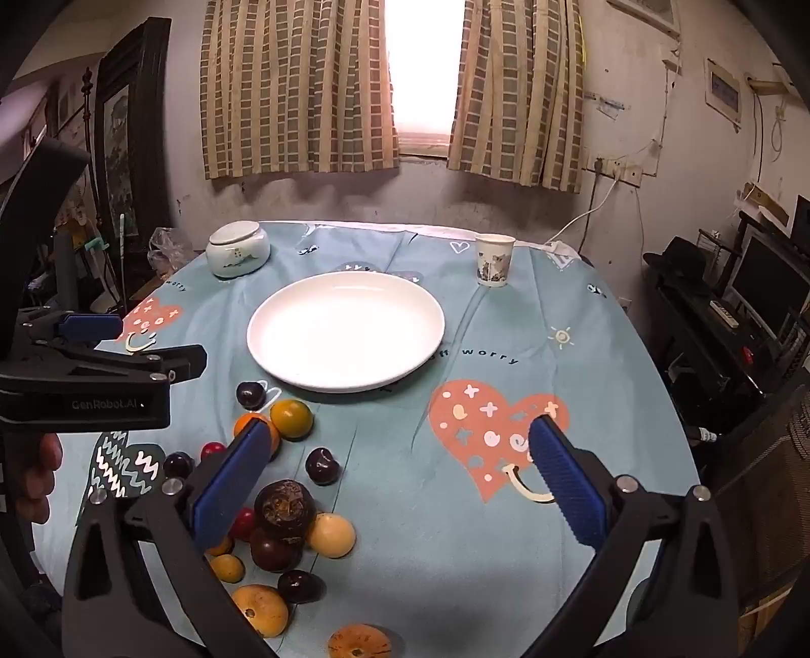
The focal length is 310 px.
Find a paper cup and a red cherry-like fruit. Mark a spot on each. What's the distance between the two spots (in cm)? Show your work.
Paper cup: pixel (493, 247), depth ≈ 48.0 cm
Red cherry-like fruit: pixel (243, 526), depth ≈ 18.7 cm
Gap across the image ≈ 40.0 cm
Depth gap = 48.0 − 18.7 = 29.3 cm
Distance = √(gap across the image² + depth gap²) = √(40.0² + 29.3²) = 49.6 cm
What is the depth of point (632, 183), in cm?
86.2
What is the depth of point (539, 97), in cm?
66.0
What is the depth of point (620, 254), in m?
1.026
